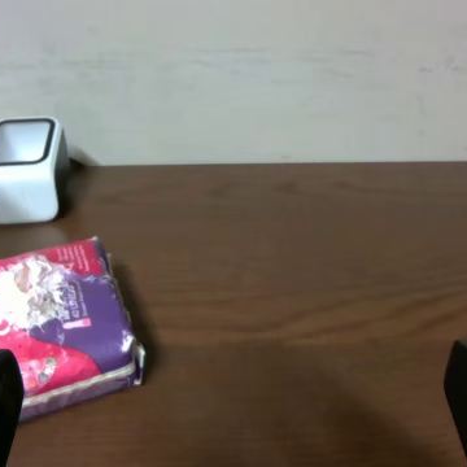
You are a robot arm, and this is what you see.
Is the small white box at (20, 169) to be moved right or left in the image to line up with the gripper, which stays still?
right

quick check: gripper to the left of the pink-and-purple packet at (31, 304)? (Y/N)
N

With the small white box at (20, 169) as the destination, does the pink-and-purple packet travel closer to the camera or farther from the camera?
farther

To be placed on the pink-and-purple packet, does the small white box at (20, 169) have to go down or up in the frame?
down

